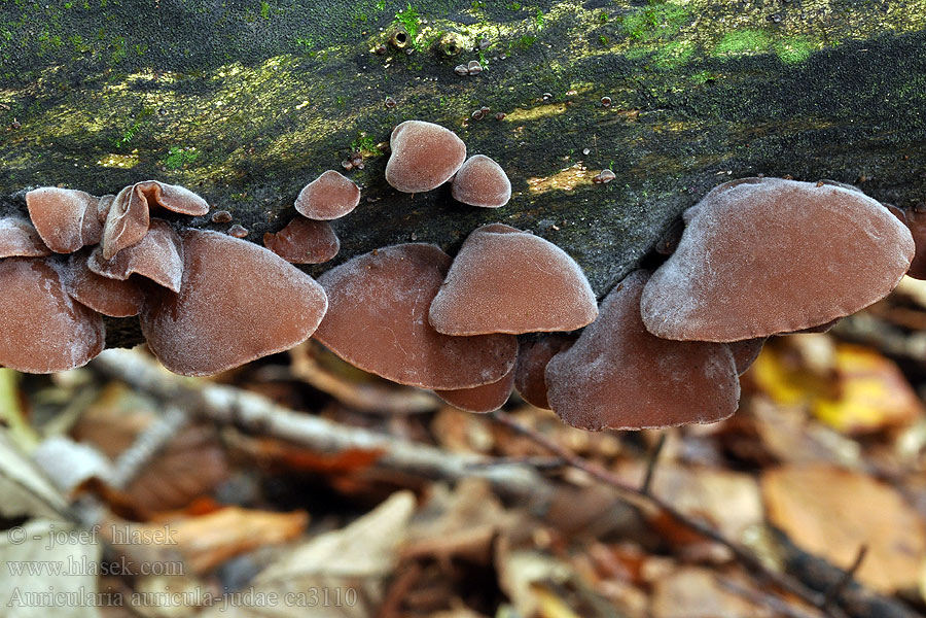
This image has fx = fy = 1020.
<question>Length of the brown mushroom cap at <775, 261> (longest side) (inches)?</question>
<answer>About 2.1 inches, I think.</answer>
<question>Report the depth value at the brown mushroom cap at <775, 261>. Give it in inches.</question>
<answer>About 7.8 inches.</answer>
